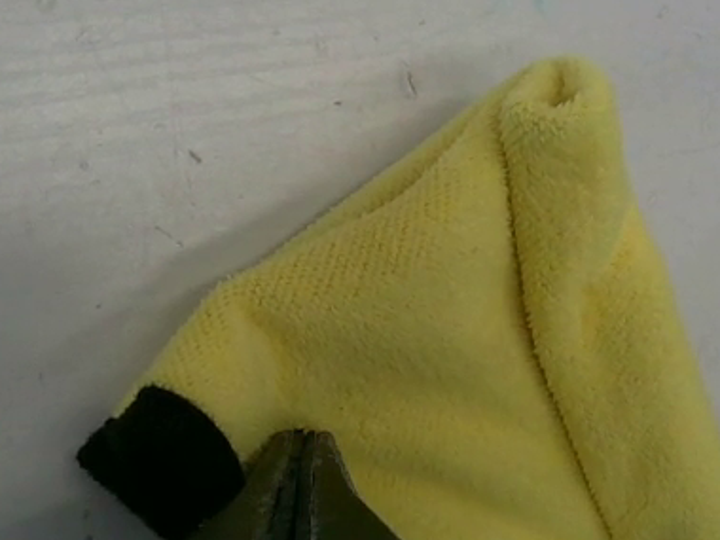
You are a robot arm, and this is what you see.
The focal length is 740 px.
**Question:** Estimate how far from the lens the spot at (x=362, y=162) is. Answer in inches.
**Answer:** 6.2

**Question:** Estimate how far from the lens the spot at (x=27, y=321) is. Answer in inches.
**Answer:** 5.1

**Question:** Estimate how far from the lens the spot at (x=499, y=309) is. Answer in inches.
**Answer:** 5.9

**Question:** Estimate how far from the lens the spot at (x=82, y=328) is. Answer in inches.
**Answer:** 5.2

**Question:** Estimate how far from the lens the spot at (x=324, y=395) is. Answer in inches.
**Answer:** 5.7

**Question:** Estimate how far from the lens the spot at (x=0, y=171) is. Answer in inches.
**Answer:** 4.9

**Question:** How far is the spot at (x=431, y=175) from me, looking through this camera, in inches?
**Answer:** 5.7

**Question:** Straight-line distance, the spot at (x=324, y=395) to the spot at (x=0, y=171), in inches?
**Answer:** 2.8

